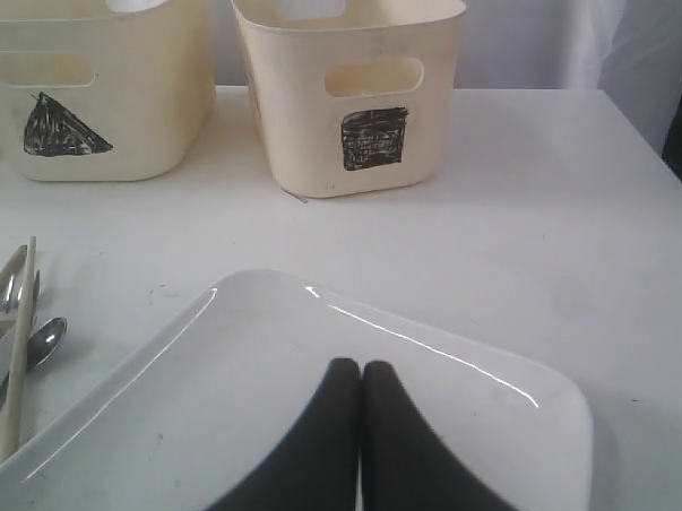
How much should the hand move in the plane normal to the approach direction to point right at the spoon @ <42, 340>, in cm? Left by 20.3 centimetres, then down by 10.8 centimetres.
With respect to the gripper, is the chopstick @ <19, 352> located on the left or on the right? Left.
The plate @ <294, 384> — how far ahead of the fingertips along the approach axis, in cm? Roughly 18.6 centimetres.
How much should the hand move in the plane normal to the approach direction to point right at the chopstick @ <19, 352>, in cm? Left by 21.2 centimetres, then down by 11.0 centimetres.
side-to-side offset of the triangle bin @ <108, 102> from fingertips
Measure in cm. Left by 20.7 centimetres.
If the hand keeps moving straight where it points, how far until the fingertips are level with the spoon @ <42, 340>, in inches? Roughly 8.6 inches.
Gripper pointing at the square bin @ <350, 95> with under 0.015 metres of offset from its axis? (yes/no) No.
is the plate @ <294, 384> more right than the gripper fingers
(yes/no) No.
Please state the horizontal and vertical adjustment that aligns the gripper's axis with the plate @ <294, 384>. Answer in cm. Left by 3.9 centimetres, then down by 12.1 centimetres.
